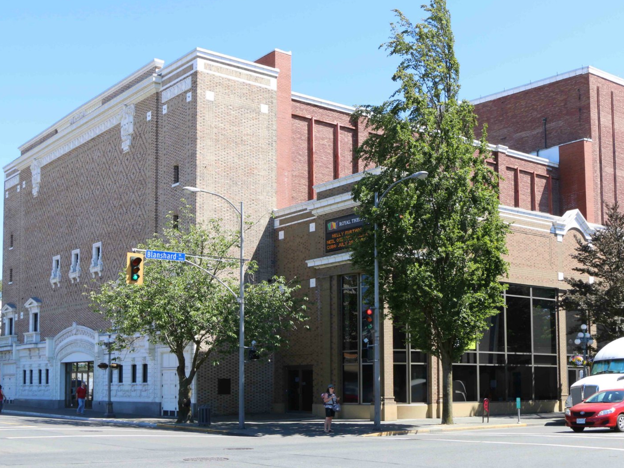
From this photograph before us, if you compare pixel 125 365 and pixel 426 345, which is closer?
pixel 426 345

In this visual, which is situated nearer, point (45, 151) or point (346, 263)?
point (346, 263)

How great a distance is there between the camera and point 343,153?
4884 centimetres

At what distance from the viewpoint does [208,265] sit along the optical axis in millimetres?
35707

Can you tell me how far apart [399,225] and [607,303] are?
15.3 meters

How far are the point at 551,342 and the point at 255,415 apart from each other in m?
15.7

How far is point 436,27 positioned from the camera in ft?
104

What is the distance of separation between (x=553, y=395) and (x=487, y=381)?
5344mm

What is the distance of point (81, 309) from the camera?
51.3 metres

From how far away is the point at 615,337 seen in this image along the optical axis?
39.2 metres

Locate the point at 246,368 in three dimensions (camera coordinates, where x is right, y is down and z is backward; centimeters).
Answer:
(-332, 687, -4110)

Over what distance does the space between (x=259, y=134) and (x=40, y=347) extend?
2399 centimetres

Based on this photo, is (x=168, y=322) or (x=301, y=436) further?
(x=168, y=322)

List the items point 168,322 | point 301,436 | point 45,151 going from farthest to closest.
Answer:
point 45,151, point 168,322, point 301,436

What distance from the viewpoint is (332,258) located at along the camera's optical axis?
123 feet

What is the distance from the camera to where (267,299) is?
35070mm

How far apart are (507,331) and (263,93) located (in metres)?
18.3

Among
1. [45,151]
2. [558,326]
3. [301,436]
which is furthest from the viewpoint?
[45,151]

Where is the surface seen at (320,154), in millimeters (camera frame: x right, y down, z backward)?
(519, -4702, -47533)

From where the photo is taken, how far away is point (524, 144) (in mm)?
60878

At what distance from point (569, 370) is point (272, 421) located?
1727cm

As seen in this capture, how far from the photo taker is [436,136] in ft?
101

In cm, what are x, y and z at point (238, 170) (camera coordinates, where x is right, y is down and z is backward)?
(-388, -340, -4266)
